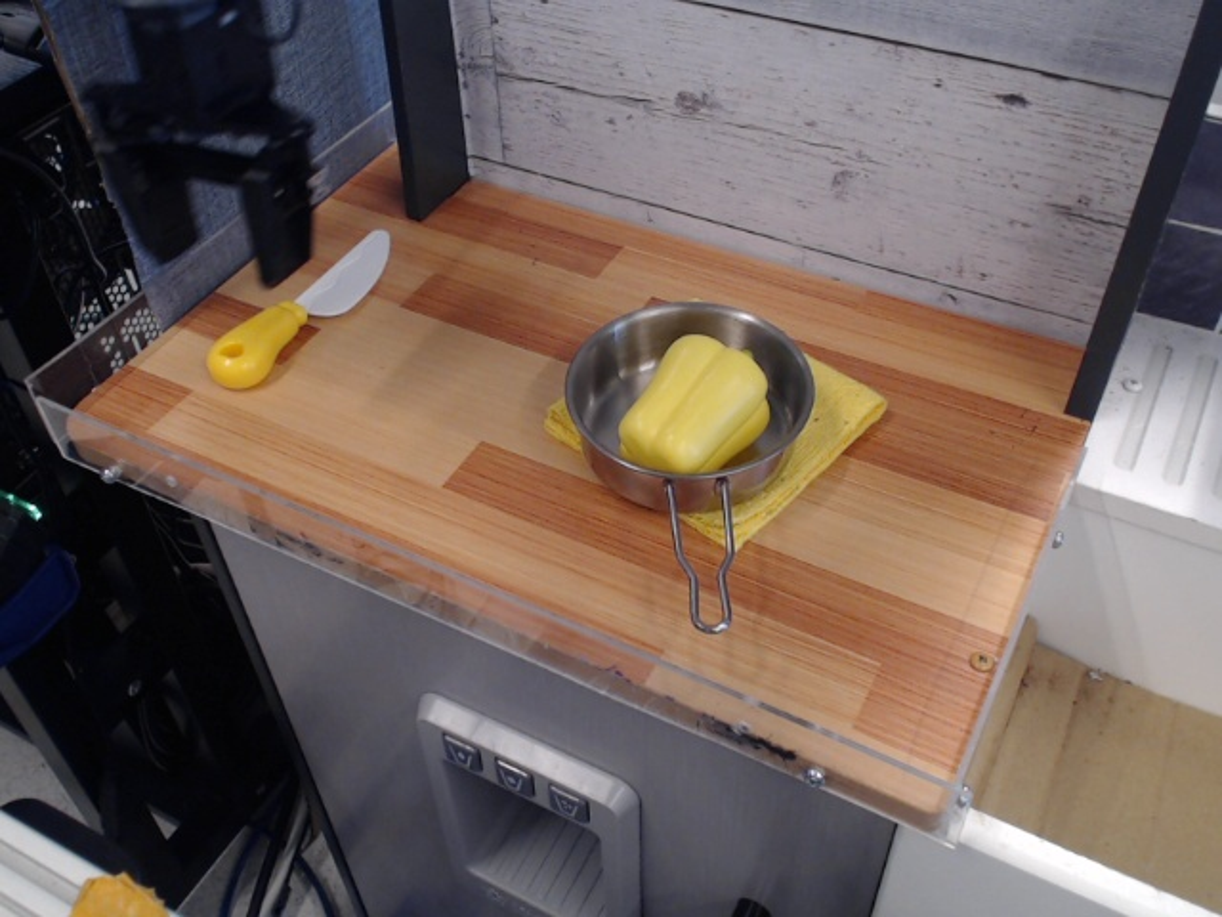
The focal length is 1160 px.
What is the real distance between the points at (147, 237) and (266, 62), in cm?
8.6
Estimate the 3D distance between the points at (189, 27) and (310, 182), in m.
0.065
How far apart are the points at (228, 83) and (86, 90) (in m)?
0.063
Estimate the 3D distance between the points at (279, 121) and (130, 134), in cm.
6.8
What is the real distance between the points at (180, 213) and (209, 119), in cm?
6.9
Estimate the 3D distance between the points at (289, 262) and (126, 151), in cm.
7.2
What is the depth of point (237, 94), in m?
0.434
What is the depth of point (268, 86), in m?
0.449
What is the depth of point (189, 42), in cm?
40.4
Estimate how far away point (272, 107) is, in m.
0.434
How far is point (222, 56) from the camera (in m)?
0.421
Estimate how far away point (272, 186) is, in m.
0.426
